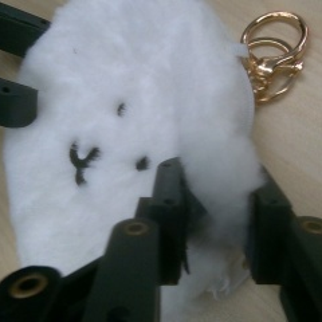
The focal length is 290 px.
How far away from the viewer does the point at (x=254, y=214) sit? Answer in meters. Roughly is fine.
0.08 meters.
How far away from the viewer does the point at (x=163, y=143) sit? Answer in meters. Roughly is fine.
0.10 meters.
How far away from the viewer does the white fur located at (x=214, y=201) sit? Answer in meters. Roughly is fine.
0.08 meters.
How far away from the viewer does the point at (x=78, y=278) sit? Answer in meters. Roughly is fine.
0.06 meters.
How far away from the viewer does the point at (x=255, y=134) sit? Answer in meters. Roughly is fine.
0.12 meters.
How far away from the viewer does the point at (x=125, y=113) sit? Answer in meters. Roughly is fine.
0.11 meters.
